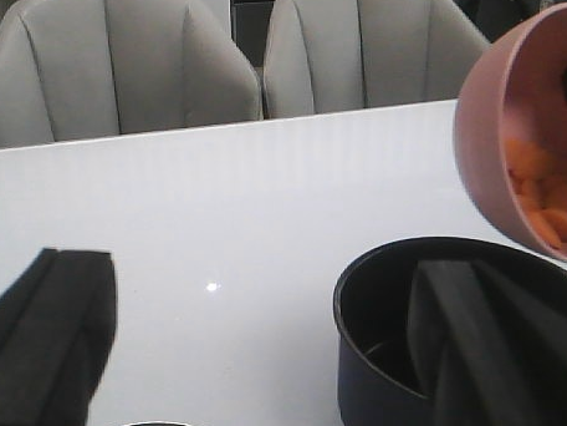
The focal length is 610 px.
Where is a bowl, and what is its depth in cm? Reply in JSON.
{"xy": [527, 108], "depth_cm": 37.0}
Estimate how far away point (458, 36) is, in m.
1.21
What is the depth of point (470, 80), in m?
0.31
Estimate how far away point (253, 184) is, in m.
0.73
